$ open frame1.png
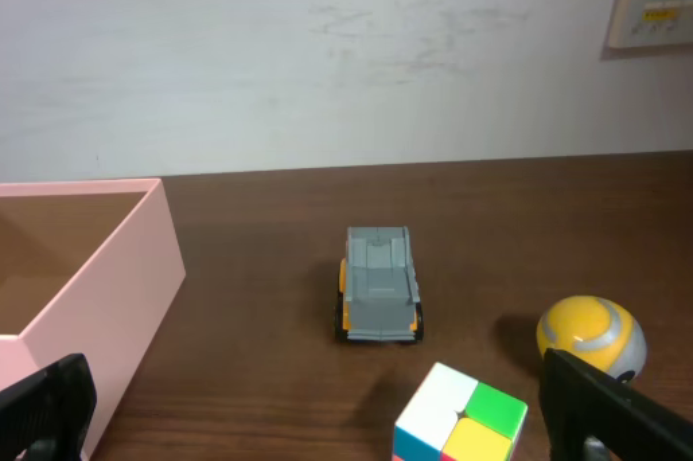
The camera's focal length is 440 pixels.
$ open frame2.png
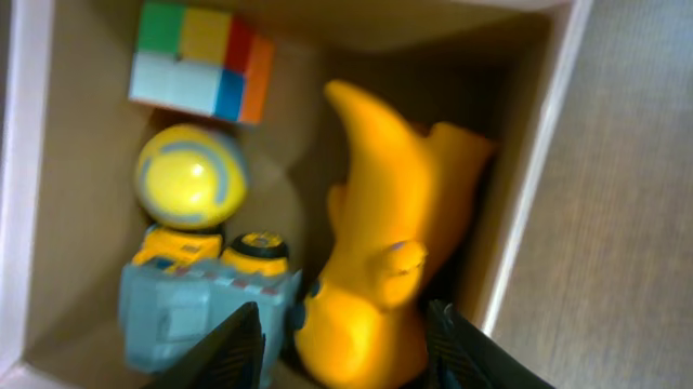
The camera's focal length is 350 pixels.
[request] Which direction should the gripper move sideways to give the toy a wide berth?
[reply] right
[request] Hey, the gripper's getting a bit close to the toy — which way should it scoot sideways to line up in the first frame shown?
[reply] right
